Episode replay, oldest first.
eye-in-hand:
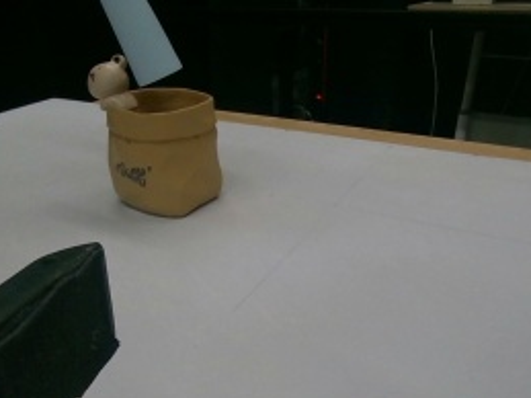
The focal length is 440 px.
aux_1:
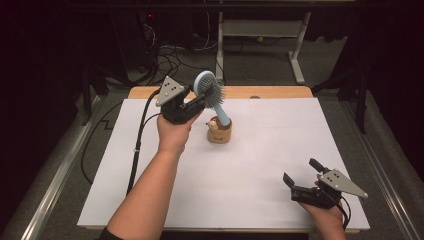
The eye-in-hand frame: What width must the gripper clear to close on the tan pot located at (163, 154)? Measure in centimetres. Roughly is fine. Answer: roughly 8 cm
